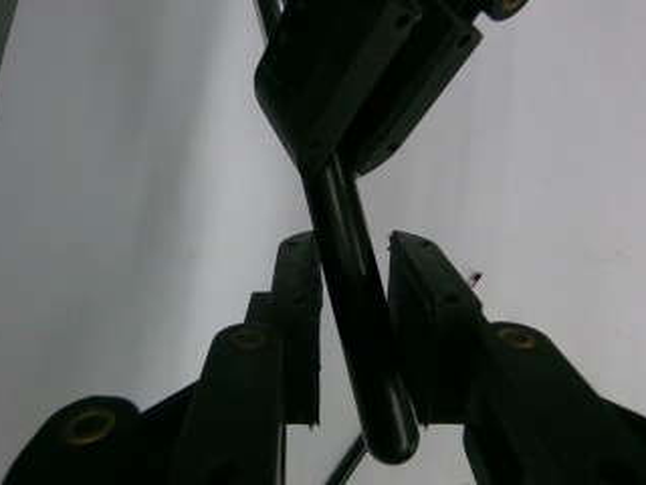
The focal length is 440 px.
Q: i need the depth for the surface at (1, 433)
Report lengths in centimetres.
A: about 13.4 cm
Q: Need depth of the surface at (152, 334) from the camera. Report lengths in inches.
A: about 6.3 in
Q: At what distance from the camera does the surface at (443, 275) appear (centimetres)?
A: about 7.9 cm
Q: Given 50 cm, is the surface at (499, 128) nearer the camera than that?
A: yep
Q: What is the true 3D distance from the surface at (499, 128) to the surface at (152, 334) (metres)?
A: about 0.234 m
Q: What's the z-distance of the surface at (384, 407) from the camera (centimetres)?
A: about 8.2 cm
